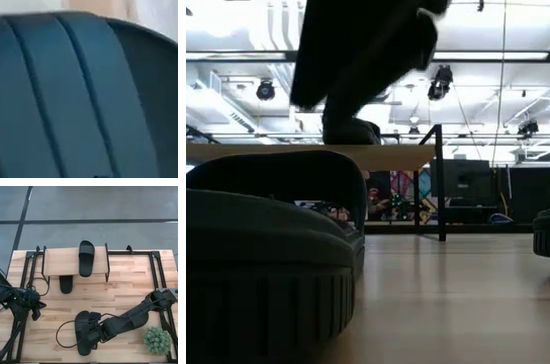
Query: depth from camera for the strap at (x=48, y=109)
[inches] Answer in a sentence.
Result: It's about 5.6 in away.
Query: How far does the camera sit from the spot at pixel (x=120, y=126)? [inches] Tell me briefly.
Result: Somewhere near 6.3 in.
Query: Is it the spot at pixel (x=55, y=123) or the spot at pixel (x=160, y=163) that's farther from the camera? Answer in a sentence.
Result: My answer is the spot at pixel (x=160, y=163).
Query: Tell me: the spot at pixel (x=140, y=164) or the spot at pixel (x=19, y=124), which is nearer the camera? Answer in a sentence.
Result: The spot at pixel (x=19, y=124) is the nearer one.
